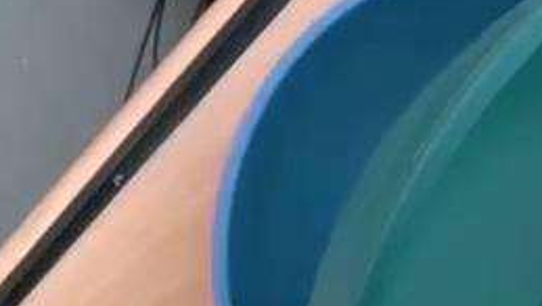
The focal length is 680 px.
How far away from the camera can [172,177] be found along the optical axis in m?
0.234

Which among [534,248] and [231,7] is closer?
[534,248]

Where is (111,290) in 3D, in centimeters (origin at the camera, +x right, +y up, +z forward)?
(-5.4, -4.6, 22.3)

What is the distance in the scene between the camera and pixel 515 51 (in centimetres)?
8.4

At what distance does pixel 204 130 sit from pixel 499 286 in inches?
5.24

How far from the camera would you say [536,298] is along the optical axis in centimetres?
13.4

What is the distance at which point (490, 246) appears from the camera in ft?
0.414

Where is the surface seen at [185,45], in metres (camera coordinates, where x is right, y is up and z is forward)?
(-0.049, 0.060, 0.394)

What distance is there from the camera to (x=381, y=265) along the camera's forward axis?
3.19 inches

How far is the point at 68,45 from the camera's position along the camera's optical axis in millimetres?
1228

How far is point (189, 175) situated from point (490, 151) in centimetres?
13.3

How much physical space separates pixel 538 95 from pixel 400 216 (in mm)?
50

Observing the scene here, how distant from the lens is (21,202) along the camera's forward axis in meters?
1.159

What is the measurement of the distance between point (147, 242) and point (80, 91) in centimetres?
103.9

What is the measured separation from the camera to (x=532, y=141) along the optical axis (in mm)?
123

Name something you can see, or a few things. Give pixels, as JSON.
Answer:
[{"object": "blue bowl", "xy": [298, 170]}]

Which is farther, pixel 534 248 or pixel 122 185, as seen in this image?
pixel 122 185
